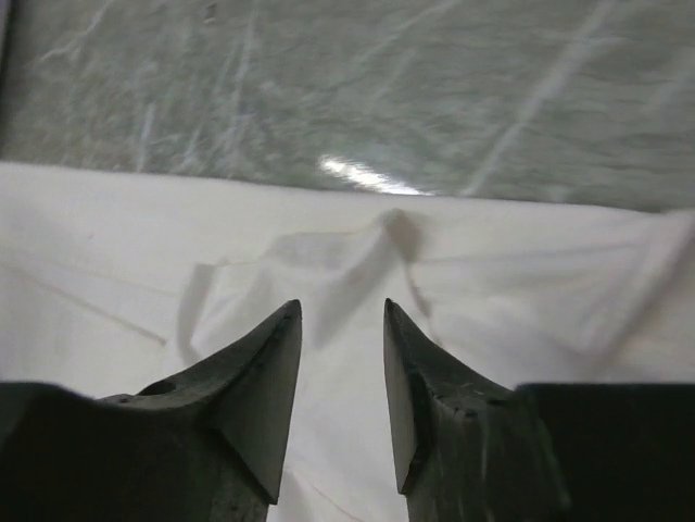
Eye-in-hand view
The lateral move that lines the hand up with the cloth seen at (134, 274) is 17.8 cm to the left.
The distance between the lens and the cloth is 34.9 cm.
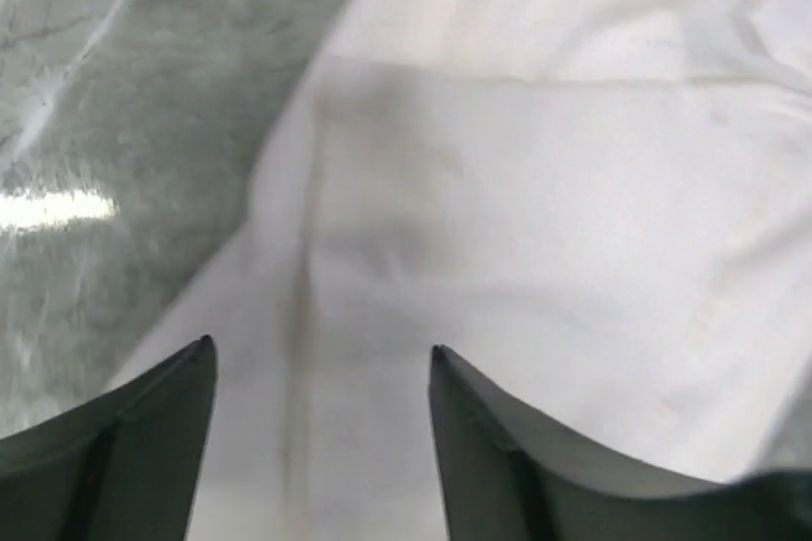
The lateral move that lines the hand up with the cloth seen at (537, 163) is 7.7 cm to the right.
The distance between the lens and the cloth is 21.3 cm.
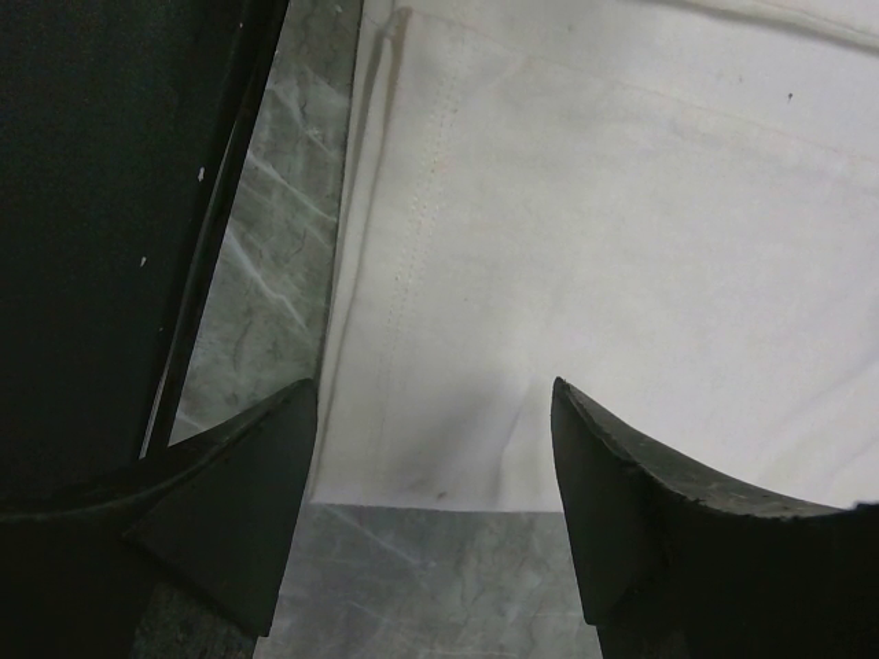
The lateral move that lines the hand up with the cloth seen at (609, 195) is 5.3 cm to the right.
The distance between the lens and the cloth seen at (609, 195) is 16.2 cm.
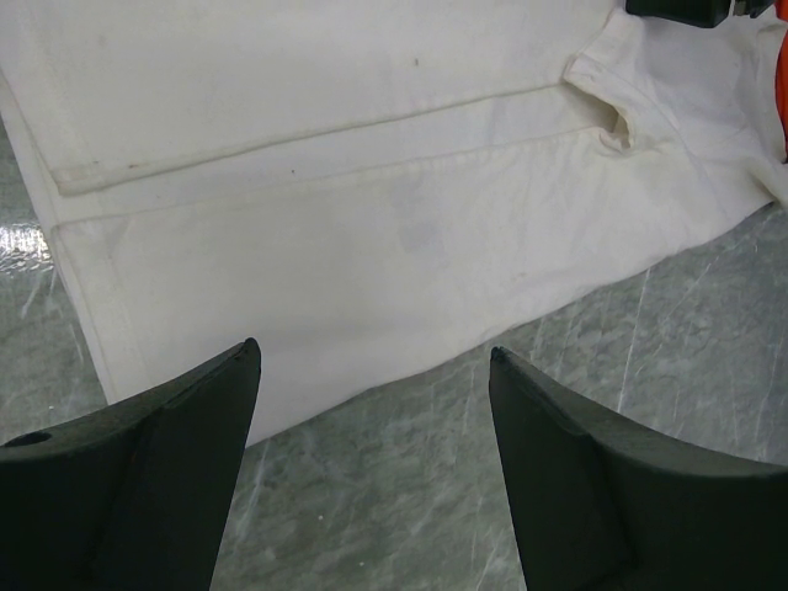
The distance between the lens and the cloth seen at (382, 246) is 30.6 cm.
